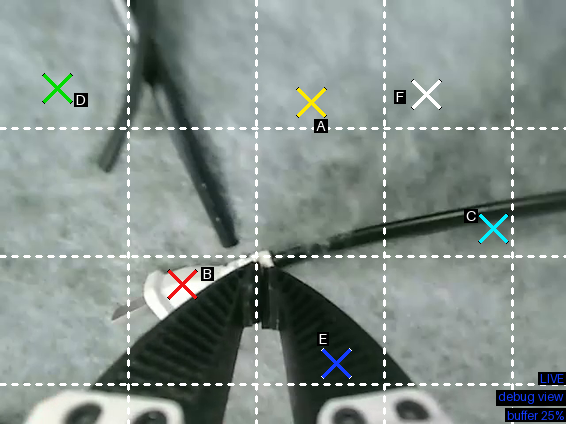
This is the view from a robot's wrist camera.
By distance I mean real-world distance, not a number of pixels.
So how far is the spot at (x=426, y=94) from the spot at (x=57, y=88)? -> 0.090 m
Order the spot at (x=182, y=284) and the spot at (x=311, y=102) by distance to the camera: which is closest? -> the spot at (x=311, y=102)
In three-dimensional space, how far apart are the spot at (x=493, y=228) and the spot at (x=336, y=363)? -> 0.060 m
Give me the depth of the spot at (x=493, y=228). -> 0.112 m
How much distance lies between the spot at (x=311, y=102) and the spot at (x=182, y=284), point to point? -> 0.071 m
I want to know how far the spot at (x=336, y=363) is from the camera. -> 0.089 m
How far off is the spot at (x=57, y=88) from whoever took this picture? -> 0.101 m
